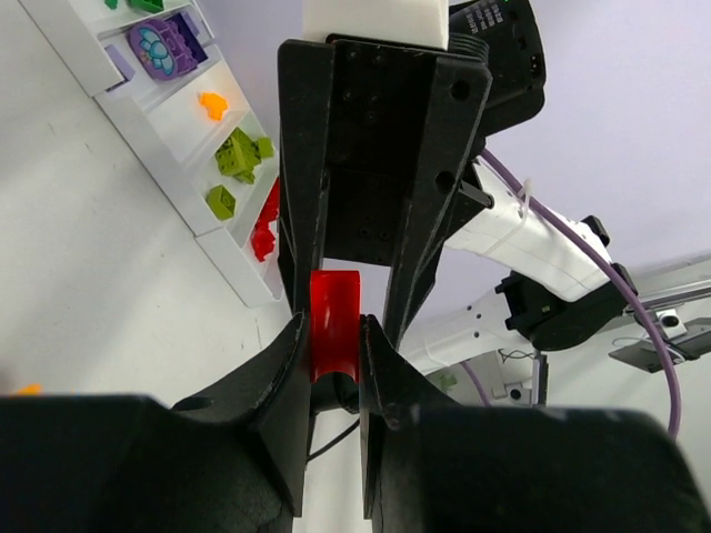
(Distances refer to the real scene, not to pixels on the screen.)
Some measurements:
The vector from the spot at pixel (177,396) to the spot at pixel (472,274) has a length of 61.4 centimetres.
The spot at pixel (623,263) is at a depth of 77.9 centimetres.
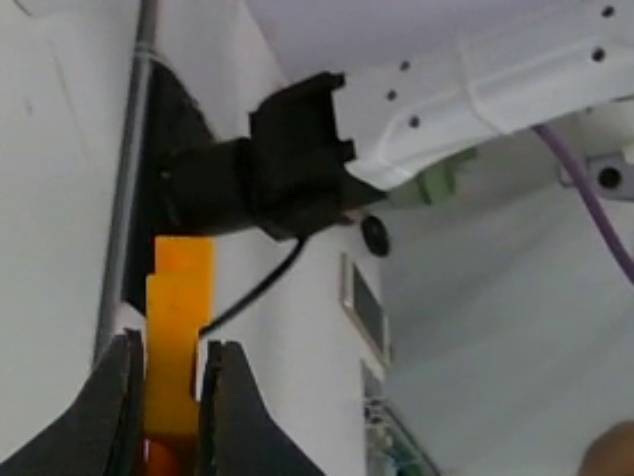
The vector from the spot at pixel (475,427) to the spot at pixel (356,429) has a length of 102.6 centimetres.
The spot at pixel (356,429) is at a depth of 94.6 centimetres.
